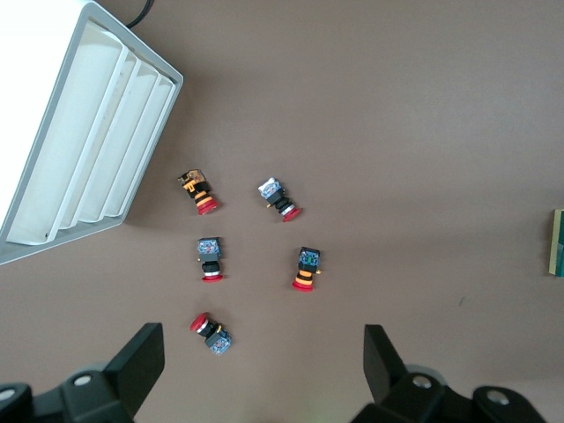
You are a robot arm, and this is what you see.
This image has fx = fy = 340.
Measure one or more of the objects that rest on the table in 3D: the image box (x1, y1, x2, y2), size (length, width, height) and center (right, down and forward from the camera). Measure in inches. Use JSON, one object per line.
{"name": "small toy robot figure", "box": [178, 169, 219, 215], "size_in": [3.1, 1.5, 1.1], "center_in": [-5.7, -1.4, 23.9]}
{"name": "small toy robot figure", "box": [258, 177, 301, 222], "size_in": [3.1, 1.5, 1.0], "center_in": [-0.2, -0.8, 23.9]}
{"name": "small toy robot figure", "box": [190, 313, 232, 355], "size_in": [3.1, 1.6, 0.9], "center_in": [-5.2, 9.0, 25.3]}

